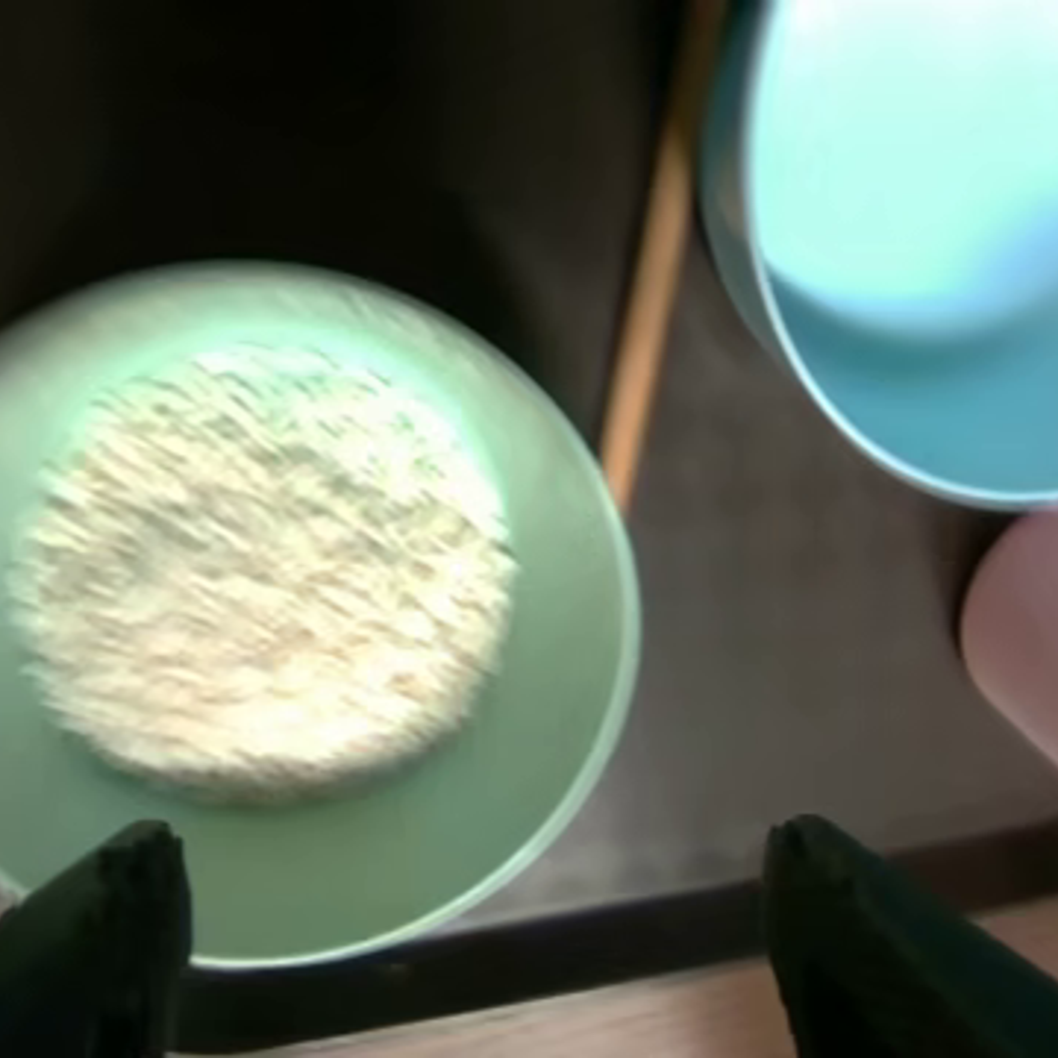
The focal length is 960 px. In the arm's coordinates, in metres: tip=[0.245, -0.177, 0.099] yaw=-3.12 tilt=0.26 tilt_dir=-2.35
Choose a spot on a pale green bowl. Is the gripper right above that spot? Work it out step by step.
Pale green bowl: at (333, 877)
Spot straight below the gripper: (368, 557)
Offset right in the picture ≈ -0.009 m
Offset up in the picture ≈ -0.053 m
Picture right, in the arm's axes = (cos(yaw), sin(yaw)) = (cos(-3.12), sin(-3.12)) = (-1.000, -0.022)
Picture up, in the arm's axes = (-sin(yaw), cos(yaw)) = (0.022, -1.000)
Move = offset right × picture right + offset up × picture up = -0.009 × (-1.000, -0.022) + (-0.053) × (0.022, -1.000) = (0.008, 0.053) m
Target = tip + move = (0.245, -0.177) + (0.008, 0.053) = (0.253, -0.124) m
Length of the move = √(0.008² + 0.053²) = 0.054 m
Lined up (within 0.02 m)? 0.054 ≥ 0.02, so no
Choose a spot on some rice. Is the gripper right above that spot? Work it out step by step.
Rice: at (263, 577)
Spot straight below the gripper: (368, 557)
Offset right in the picture ≈ -0.021 m
Offset up in the picture ≈ -0.004 m
Picture right, in the arm's axes = (cos(yaw), sin(yaw)) = (cos(-3.12), sin(-3.12)) = (-1.000, -0.022)
Picture up, in the arm's axes = (-sin(yaw), cos(yaw)) = (0.022, -1.000)
Move = offset right × picture right + offset up × picture up = -0.021 × (-1.000, -0.022) + (-0.004) × (0.022, -1.000) = (0.021, 0.004) m
Target = tip + move = (0.245, -0.177) + (0.021, 0.004) = (0.266, -0.173) m
Length of the move = √(0.021² + 0.004²) = 0.021 m
Lined up (within 0.02 m)? 0.021 ≥ 0.02, so no
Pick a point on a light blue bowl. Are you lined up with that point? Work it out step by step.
Light blue bowl: at (1033, 415)
Spot straight below the gripper: (368, 557)
Offset right in the picture ≈ 0.123 m
Offset up in the picture ≈ 0.032 m
Picture right, in the arm's axes = (cos(yaw), sin(yaw)) = (cos(-3.12), sin(-3.12)) = (-1.000, -0.022)
Picture up, in the arm's axes = (-sin(yaw), cos(yaw)) = (0.022, -1.000)
Move = offset right × picture right + offset up × picture up = 0.123 × (-1.000, -0.022) + 0.032 × (0.022, -1.000) = (-0.122, -0.035) m
Target = tip + move = (0.245, -0.177) + (-0.122, -0.035) = (0.123, -0.212) m
Length of the move = √((-0.122)² + (-0.035)²) = 0.127 m
Lined up (within 0.02 m)? 0.127 ≥ 0.02, so no
